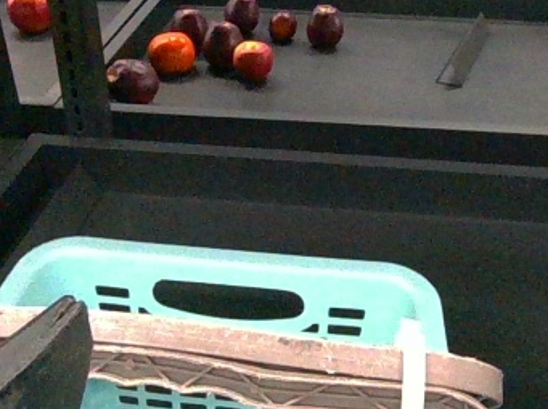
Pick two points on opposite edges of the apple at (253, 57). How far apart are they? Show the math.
Actual size ~ 7.5 cm
Endpoints: (253, 40), (253, 82)
Size in pixels = 82 - 40 = 42 px
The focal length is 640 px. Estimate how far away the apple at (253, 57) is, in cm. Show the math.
Depth = focal length * actual size / size in pixels = 640 * 7.5 / 42 = 114.3 cm
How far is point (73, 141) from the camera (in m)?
0.83
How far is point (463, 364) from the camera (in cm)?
22.2
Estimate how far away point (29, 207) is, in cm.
79.2
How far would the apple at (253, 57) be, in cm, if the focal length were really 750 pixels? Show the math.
Depth = focal length * actual size / size in pixels = 750 * 7.5 / 42 = 133.9 cm
